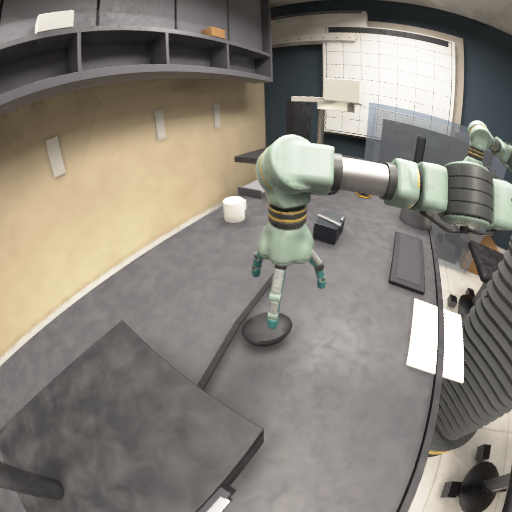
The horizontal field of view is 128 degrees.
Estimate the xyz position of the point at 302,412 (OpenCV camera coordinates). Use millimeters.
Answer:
(88, 297, 358)

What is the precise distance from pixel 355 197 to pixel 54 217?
2.08 metres

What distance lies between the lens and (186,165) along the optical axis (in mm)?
2217

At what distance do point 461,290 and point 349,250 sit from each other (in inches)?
70.35

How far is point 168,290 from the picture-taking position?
2.108 ft

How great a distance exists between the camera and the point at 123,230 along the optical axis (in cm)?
183.1

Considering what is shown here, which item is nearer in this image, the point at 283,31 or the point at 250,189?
the point at 250,189

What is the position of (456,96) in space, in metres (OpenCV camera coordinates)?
(2.293, -1.824, 1.420)

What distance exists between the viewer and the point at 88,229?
4.994 ft

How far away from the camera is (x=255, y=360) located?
460mm

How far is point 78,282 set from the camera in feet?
5.06

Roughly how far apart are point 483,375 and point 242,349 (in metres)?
0.81

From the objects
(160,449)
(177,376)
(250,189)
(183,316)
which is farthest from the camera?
(250,189)

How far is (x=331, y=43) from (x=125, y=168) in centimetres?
276.8

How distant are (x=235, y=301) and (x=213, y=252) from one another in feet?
0.82

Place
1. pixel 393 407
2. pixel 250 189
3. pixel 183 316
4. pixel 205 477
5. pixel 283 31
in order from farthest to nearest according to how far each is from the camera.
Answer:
pixel 283 31
pixel 250 189
pixel 183 316
pixel 393 407
pixel 205 477

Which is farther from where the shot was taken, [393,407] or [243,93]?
[243,93]

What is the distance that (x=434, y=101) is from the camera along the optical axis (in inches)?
62.86

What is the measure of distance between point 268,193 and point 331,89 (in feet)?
3.25

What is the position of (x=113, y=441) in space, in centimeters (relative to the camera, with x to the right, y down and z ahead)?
(-19.4, 25.3, 19.5)

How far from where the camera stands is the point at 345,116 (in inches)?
91.95

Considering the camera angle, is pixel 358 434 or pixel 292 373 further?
pixel 292 373

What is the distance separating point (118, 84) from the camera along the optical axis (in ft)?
4.08
